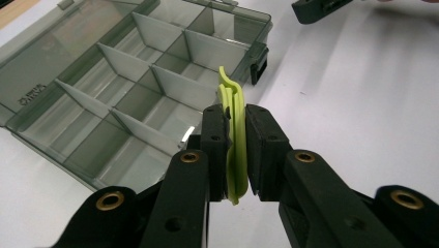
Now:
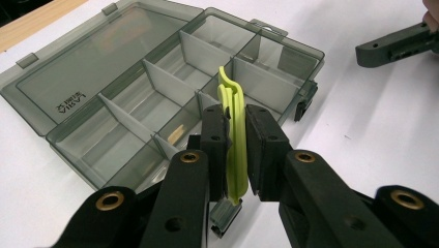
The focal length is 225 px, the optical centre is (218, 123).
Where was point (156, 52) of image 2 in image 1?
[111, 35]
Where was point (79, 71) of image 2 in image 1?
[40, 67]
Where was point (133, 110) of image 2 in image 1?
[97, 95]
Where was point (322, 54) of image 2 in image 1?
[269, 16]
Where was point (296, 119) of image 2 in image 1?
[253, 82]
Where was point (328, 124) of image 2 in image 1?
[285, 84]
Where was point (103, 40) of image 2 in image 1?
[61, 34]
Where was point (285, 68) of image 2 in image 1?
[240, 37]
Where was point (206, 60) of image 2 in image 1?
[163, 38]
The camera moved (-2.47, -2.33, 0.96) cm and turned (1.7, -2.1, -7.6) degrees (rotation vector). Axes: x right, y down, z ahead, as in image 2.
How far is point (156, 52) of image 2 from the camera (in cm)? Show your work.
In image 1: (111, 35)
Lens distortion: small
With the camera's turn undone = (111, 35) rotated by (-1.7, 2.1, 7.6) degrees = (134, 31)
Parallax in x = 134 - 156 = -22 px
Pixels from centre = 134 - 218 = -84 px
Depth = (focal length * move right - pixels from centre * move ahead) / parallax = (225 * (-2.47) - (-84) * 0.96) / (-22) = (-555.75 - (-80.64)) / (-22) = -475.11 / (-22) = 21.6 cm
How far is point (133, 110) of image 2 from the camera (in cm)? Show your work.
In image 1: (97, 95)
Lens distortion: small
With the camera's turn undone = (97, 95) rotated by (-1.7, 2.1, 7.6) degrees = (112, 87)
Parallax in y = 87 - 110 = -23 px
Pixels from centre = 87 - 123 = -36 px
Depth = (focal length * move down - pixels from centre * move ahead) / parallax = (225 * (-2.33) - (-36) * 0.96) / (-23) = (-524.25 - (-34.56)) / (-23) = -489.69 / (-23) = 21.3 cm
